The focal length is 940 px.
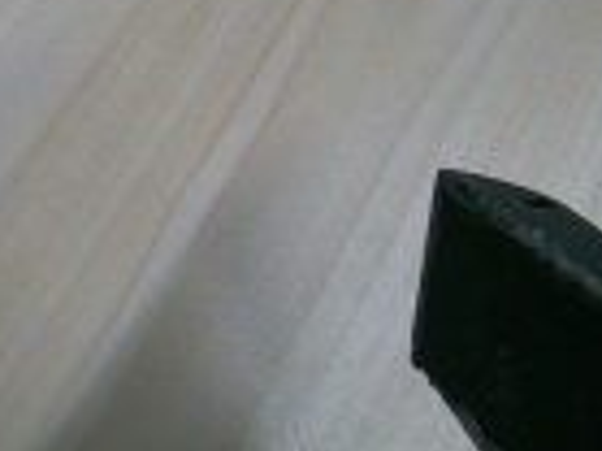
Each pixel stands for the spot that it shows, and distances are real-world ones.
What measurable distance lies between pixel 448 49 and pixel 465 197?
0.265 ft

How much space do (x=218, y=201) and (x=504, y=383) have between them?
0.06 metres

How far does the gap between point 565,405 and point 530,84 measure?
3.89 inches

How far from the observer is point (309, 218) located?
14.6 centimetres

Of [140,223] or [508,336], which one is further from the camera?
[140,223]

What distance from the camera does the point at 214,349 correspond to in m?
0.13

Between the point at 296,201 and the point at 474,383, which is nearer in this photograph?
the point at 474,383

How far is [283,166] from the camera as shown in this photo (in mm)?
147

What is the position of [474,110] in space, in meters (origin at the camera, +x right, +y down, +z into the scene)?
(0.027, -0.019, 0.165)

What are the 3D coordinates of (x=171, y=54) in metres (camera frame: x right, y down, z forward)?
(-0.020, -0.027, 0.146)

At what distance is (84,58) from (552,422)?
86 millimetres

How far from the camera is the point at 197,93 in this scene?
0.14 meters

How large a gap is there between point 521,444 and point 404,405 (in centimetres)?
5.6

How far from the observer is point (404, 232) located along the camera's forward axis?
0.15 metres

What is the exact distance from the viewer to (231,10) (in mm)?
153

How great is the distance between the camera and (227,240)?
139 mm

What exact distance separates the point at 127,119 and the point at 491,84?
0.06 m

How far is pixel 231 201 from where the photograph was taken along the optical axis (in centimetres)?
14.2

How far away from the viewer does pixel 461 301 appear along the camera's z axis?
0.09 metres

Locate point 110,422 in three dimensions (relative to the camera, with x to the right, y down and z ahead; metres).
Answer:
(-0.025, 0.026, 0.124)
